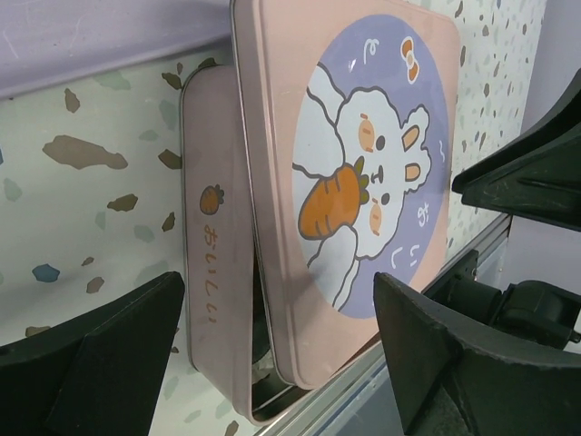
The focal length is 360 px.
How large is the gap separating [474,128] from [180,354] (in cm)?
43.1

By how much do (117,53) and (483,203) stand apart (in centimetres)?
23.4

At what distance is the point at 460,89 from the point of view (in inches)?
15.33

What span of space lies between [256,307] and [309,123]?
0.280 feet

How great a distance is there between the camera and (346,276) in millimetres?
183

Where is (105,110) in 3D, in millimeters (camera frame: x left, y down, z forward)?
(79, -46, 146)

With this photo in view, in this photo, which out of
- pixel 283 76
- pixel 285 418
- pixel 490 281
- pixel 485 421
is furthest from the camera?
pixel 490 281

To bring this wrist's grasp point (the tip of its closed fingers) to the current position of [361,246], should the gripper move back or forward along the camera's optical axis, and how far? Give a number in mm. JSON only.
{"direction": "forward", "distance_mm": 41}

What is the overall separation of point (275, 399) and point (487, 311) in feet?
1.192

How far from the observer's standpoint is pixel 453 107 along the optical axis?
245mm

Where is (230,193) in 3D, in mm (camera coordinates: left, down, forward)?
(28, -11, 151)

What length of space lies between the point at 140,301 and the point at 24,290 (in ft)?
0.231

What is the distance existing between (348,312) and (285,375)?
0.047 m

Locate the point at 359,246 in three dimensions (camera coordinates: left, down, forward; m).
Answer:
(-0.034, 0.014, 0.188)

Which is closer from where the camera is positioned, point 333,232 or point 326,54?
point 326,54

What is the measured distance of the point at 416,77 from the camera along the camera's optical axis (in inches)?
7.96

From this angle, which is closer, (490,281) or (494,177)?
(494,177)

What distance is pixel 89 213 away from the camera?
15.1 centimetres

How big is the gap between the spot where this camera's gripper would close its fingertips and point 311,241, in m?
0.024

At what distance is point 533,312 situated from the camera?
40.7 cm

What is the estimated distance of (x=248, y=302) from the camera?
0.156 m

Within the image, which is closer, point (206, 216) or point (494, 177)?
point (206, 216)

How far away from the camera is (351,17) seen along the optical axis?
0.154 m

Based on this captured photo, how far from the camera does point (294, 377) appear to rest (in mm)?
166

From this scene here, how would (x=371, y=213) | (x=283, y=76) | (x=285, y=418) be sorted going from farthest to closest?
(x=285, y=418) → (x=371, y=213) → (x=283, y=76)

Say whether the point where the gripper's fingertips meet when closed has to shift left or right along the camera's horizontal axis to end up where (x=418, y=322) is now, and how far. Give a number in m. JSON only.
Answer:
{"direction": "right", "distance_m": 0.042}

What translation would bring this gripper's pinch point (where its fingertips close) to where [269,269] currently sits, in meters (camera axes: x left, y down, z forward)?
(0.003, -0.004, 0.002)
